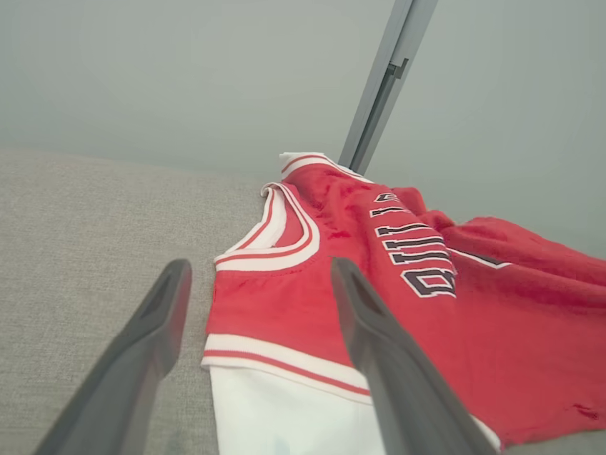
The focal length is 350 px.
**Question:** Is pixel <369, 131> less than 540 mm away from where the picture was taken?
**Answer:** No.

**Question:** Pixel <455, 333> or pixel <251, 91>, farther from camera?
**Answer:** Pixel <251, 91>.

**Question:** How much is the distance from pixel <544, 217> to pixel <163, 54> in millimetres?
**Answer:** About 963 mm.

**Question:** Of pixel <163, 54> and pixel <236, 163>, which lies nearer to the camera?
**Answer:** Pixel <163, 54>.

**Question:** Need the farther of pixel <447, 333> and pixel <544, 217> from the camera.
**Answer:** Pixel <544, 217>.

**Question:** Compute the norm of the vector from pixel <236, 163> to pixel <455, 333>. Use millimetres.
**Answer:** About 551 mm.

**Question:** What distance separates pixel <447, 333> from pixel <369, 131> in millimetres?
**Answer:** About 573 mm.

